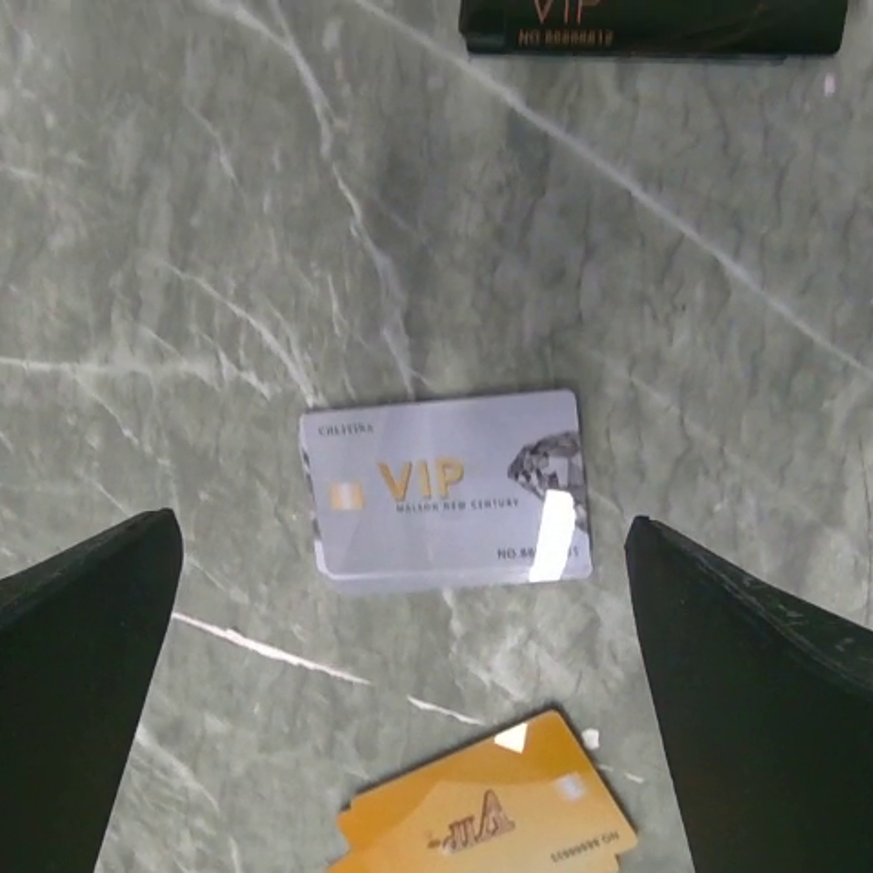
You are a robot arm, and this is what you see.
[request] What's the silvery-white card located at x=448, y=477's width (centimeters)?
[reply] 5.8cm
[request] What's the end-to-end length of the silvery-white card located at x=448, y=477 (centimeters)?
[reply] 8.6cm
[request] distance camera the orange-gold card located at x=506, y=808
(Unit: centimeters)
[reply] 26.3cm
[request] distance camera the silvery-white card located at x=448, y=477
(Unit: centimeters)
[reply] 24.2cm
